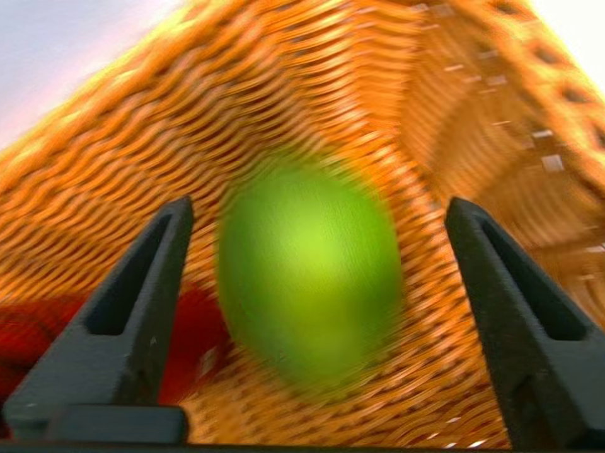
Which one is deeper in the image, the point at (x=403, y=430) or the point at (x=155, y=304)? point at (x=403, y=430)
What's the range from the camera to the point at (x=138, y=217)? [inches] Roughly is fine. 7
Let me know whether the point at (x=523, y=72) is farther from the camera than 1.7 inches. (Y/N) Y
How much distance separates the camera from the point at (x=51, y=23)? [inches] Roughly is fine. 4
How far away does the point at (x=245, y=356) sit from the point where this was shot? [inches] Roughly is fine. 8
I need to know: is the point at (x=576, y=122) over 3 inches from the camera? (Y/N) Y
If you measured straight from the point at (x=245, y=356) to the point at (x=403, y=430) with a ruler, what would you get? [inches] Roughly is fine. 3
